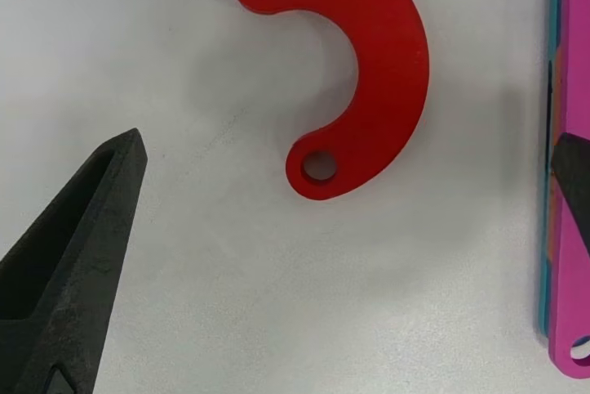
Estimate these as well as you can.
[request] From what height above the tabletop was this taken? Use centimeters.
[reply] approximately 14.5 cm
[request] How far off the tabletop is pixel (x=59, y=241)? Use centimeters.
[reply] approximately 6.1 cm
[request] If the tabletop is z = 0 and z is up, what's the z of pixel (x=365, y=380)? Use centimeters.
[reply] approximately 0.0 cm
